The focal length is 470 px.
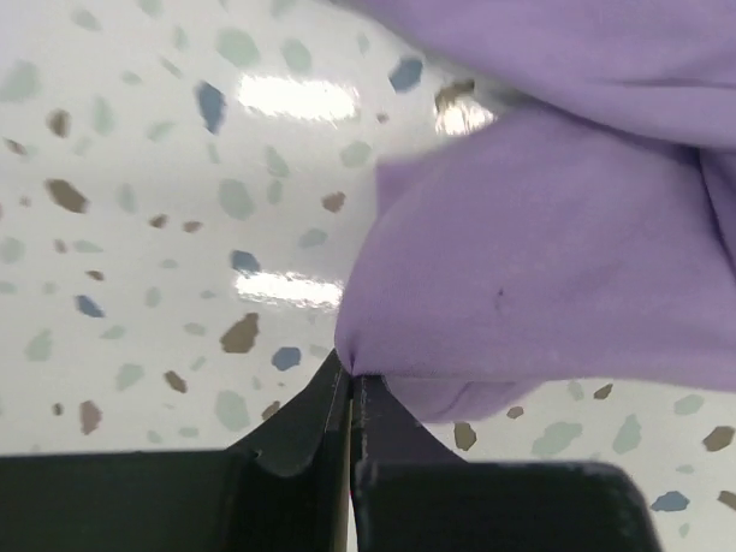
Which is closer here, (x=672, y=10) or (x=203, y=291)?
(x=672, y=10)

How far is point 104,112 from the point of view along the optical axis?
0.719 feet

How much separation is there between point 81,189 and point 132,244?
3.5 centimetres

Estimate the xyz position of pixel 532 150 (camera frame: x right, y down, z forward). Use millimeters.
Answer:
(70, -53, 197)

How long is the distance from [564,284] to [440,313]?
0.056 metres

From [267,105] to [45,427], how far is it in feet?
0.699

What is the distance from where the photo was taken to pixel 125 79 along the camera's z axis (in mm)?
215

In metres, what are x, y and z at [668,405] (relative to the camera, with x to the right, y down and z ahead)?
(0.148, 0.064, 0.225)

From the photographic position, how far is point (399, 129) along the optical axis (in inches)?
8.23

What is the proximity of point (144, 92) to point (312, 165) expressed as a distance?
8.3 centimetres

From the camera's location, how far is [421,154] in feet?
0.691

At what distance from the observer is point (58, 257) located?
0.237m

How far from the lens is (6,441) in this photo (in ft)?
0.862

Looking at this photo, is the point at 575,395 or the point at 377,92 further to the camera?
the point at 575,395

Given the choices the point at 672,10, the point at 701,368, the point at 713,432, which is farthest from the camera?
the point at 713,432

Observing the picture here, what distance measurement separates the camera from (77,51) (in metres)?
0.214

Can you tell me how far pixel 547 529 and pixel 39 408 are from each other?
30.1cm

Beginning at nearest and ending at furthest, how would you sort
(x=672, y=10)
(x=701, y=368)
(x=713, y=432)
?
(x=672, y=10) → (x=701, y=368) → (x=713, y=432)

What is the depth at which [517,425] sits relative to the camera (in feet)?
0.767

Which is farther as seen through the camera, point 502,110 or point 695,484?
point 695,484

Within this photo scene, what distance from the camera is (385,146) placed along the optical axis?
0.693 ft

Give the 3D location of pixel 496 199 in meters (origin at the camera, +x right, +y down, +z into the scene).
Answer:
(0.055, -0.033, 0.201)

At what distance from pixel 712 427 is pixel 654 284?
3.44 inches
